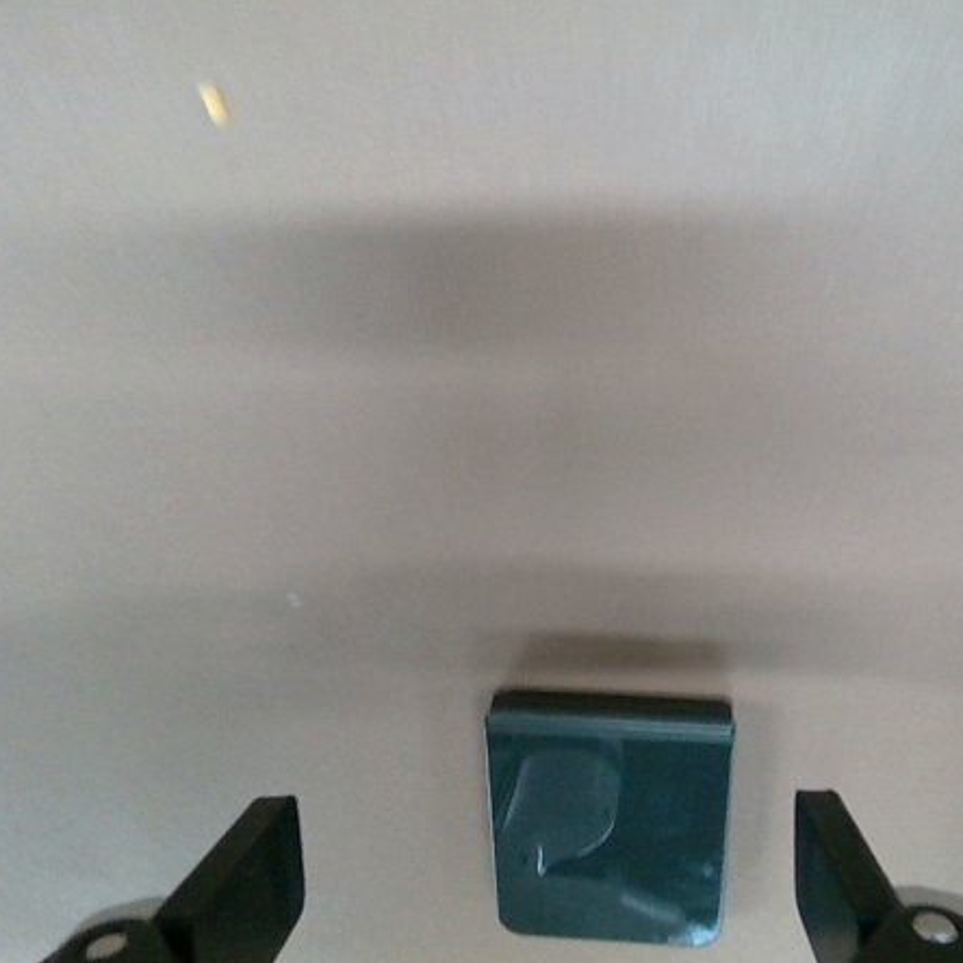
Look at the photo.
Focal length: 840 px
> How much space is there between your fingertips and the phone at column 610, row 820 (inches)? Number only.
3.5
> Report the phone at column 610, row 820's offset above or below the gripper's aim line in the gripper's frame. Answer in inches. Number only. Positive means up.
-1.7
